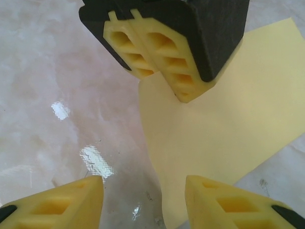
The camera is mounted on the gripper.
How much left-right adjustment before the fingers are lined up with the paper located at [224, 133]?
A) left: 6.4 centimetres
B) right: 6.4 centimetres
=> B
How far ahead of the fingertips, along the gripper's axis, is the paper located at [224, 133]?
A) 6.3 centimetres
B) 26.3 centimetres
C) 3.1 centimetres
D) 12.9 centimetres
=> A
